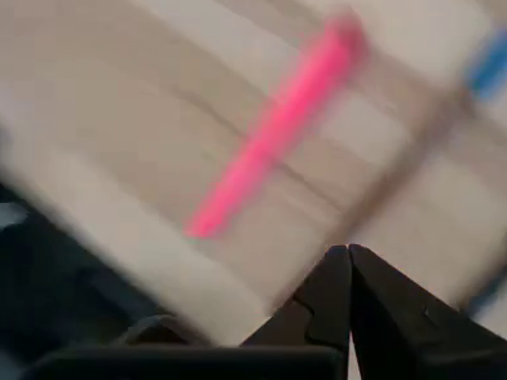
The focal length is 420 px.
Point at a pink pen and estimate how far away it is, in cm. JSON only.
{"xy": [334, 56], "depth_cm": 19.3}
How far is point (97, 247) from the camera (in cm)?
25.0
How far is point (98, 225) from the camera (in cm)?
24.8
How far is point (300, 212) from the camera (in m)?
0.21
